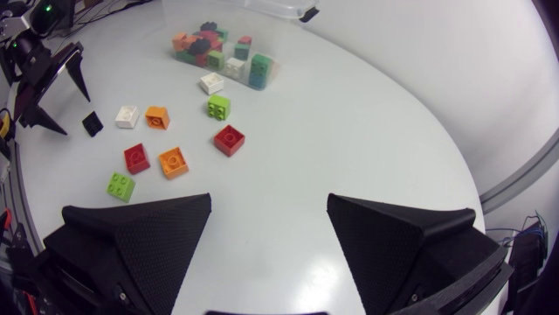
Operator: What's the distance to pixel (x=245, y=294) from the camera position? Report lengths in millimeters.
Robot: I'd estimate 186 mm.
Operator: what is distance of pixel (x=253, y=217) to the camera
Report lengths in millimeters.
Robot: The depth is 241 mm.
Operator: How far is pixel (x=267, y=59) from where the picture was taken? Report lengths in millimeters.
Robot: 299 mm or so.
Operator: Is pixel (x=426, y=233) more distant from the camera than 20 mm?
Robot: yes
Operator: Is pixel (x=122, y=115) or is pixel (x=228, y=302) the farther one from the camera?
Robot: That would be pixel (x=122, y=115).
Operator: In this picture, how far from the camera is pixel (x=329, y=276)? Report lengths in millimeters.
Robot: 212 mm from the camera.
